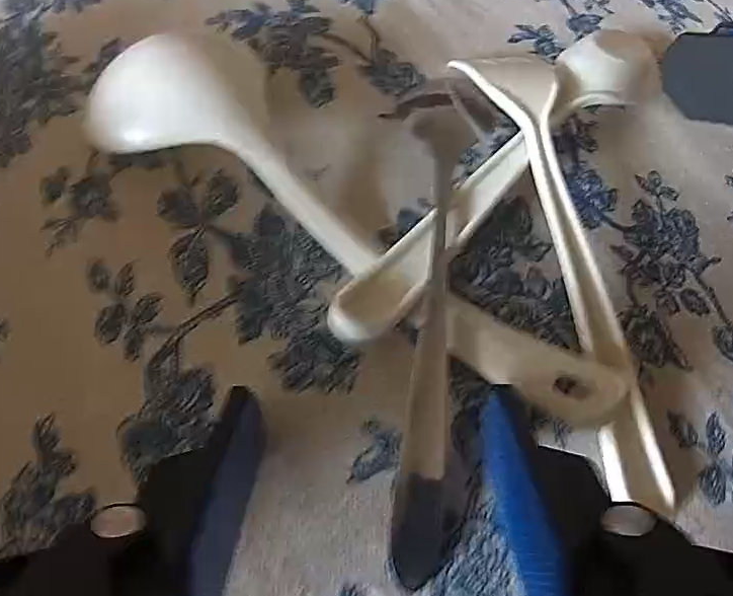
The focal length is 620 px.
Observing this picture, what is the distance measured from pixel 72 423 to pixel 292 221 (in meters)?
0.074

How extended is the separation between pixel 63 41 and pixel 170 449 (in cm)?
15.5

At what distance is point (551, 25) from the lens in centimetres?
20.2

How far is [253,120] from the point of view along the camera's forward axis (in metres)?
0.149

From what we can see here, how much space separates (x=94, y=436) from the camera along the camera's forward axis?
0.128 meters

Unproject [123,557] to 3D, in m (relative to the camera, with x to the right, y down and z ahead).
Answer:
(-0.032, 0.035, 0.073)

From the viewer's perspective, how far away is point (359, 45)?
0.191 meters

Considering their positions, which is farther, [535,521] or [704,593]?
[535,521]

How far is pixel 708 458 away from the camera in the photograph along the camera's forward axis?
129 mm

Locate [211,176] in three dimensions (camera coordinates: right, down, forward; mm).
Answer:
(-42, -32, 163)

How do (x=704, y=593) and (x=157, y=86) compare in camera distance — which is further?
(x=157, y=86)

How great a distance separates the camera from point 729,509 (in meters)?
0.123

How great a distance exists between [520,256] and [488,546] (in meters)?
0.072

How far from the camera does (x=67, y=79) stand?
0.182 m

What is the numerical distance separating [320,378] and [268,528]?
35mm

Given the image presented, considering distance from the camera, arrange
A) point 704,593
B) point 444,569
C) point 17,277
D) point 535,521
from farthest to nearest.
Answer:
point 17,277, point 444,569, point 535,521, point 704,593

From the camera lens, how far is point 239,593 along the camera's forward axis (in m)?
0.114

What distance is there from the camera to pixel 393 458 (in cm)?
12.9

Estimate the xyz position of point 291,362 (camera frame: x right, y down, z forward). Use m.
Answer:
(-0.017, 0.015, 0.139)

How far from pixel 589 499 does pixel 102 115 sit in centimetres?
14.8

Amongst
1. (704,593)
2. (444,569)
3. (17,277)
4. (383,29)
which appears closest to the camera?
(704,593)

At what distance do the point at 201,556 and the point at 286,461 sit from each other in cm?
5.1

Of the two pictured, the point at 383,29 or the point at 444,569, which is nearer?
the point at 444,569
